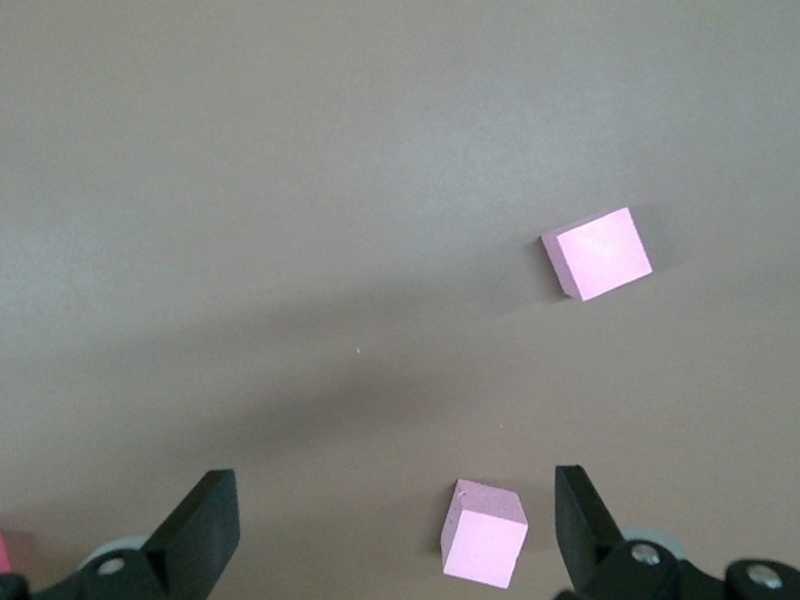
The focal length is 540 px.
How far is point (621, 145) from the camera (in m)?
0.49
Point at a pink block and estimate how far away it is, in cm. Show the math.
Position in the image: (486, 533)
Edges: (472, 580), (495, 488)
Span in pixels = √((495 - 472)² + (580 - 488)²) = 95 px
True span ≈ 8.0 cm
Depth = focal length · true span / span in pixels = 540 · 8.0 / 95 = 45.5 cm
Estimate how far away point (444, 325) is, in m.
0.50
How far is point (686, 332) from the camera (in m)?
0.51
